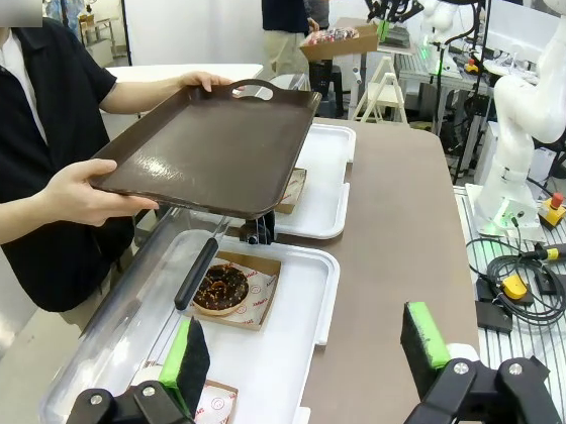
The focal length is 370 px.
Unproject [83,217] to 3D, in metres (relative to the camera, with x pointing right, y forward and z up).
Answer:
(-0.234, 0.386, -0.007)

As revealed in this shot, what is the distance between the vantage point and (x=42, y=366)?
130.8 cm

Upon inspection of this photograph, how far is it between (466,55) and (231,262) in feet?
8.354

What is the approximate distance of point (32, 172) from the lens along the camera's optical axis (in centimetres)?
46.7

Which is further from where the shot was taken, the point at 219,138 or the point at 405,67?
the point at 405,67

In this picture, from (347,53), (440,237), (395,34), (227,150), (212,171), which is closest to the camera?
(212,171)

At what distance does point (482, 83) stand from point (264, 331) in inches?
88.48

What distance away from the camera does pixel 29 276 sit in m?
0.548

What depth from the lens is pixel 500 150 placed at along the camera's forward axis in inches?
33.07

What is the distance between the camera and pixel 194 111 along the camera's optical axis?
647 mm

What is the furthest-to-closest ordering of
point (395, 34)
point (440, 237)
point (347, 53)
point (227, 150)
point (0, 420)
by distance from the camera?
point (395, 34)
point (0, 420)
point (440, 237)
point (347, 53)
point (227, 150)

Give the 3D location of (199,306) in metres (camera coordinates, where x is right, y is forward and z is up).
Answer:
(-0.124, 0.527, -0.142)

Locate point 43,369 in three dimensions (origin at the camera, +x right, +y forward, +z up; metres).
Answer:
(-1.073, 1.295, -0.719)

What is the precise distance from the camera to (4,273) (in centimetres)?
170.9

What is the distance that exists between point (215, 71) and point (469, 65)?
172.5 centimetres

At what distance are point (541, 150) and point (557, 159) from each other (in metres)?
0.316

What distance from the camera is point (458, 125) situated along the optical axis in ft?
8.266

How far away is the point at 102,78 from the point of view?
649 millimetres

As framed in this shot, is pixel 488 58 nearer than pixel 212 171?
No

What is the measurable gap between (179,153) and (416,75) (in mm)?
1904

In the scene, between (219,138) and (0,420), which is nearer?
(219,138)

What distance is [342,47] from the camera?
0.584 metres

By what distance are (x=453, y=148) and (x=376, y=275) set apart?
7.411 feet
